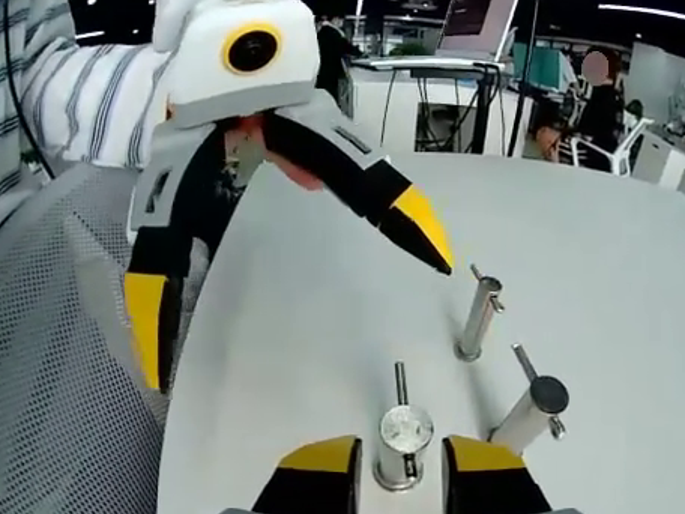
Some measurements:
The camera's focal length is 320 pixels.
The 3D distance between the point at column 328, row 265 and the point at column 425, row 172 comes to 25.6 centimeters.
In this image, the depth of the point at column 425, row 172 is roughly 45.2 centimeters.
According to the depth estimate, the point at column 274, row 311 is 23.9 centimeters from the camera.
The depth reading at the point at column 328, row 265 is 28.1 centimeters.
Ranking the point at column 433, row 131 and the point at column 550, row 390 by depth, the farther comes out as the point at column 433, row 131.
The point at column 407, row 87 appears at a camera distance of 163.1 centimeters.
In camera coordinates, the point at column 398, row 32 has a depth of 380.7 centimeters.
